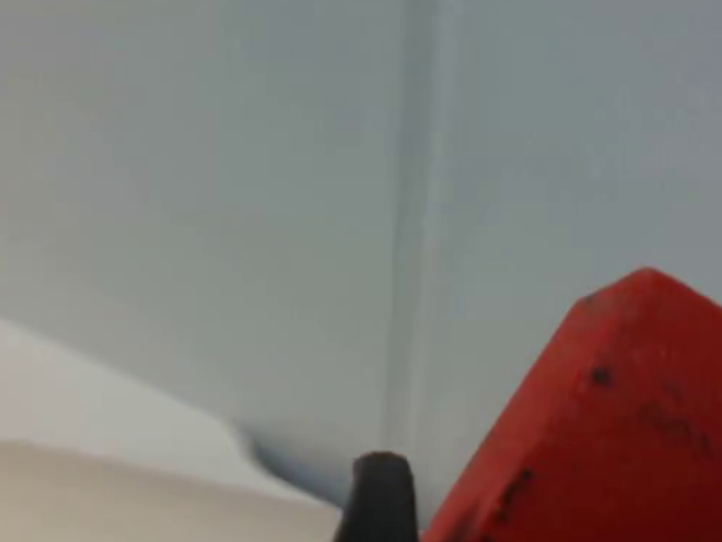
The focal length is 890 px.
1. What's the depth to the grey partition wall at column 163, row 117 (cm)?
I'd say 53.4 cm.
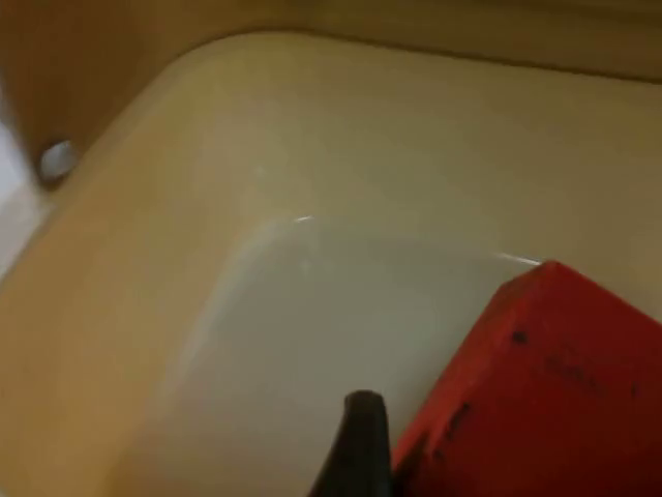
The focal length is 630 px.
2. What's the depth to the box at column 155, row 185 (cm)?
I'd say 30.0 cm.
